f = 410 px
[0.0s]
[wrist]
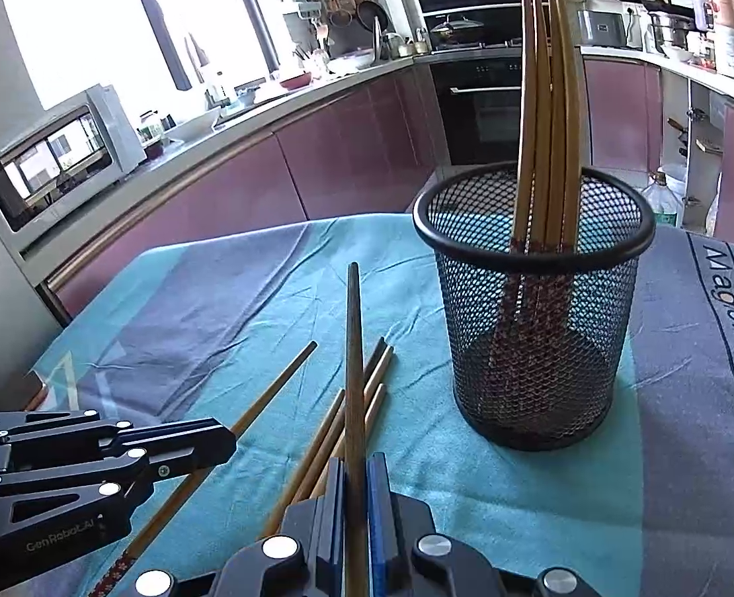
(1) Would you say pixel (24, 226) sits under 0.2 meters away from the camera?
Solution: Nope.
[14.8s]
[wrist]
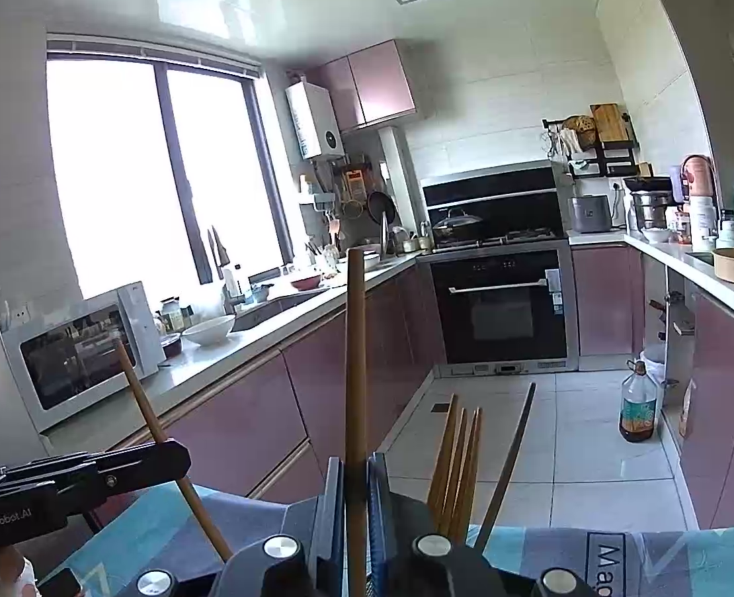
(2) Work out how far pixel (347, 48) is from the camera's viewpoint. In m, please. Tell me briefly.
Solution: From the viewpoint of this photo, pixel (347, 48) is 2.369 meters away.
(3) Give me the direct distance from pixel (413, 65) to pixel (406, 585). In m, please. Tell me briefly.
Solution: The vector from pixel (413, 65) to pixel (406, 585) has a length of 3.052 meters.
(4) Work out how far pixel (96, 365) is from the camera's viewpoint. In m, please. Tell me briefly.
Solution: Relative to the camera, pixel (96, 365) sits at a depth of 0.802 meters.
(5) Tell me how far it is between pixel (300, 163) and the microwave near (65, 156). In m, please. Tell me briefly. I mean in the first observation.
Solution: From pixel (300, 163) to the microwave near (65, 156) it is 0.659 meters.
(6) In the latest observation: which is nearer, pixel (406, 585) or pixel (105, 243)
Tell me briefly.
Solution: Of pixel (406, 585) and pixel (105, 243), the one in front from the camera's view is pixel (406, 585).
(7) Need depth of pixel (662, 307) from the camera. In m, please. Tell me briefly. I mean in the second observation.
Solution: The distance between the lens and pixel (662, 307) is 1.435 meters.
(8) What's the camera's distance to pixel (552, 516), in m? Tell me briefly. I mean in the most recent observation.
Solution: Pixel (552, 516) appears at a camera distance of 1.139 meters.
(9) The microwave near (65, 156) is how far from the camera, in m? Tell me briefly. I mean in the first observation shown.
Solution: The depth of the microwave near (65, 156) is 0.657 meters.
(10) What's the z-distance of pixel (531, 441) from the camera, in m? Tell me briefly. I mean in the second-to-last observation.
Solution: Pixel (531, 441) appears at a camera distance of 0.153 meters.
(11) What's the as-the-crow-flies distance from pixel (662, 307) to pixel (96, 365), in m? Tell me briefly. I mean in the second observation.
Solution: As the crow flies, pixel (662, 307) to pixel (96, 365) is 2.038 meters.
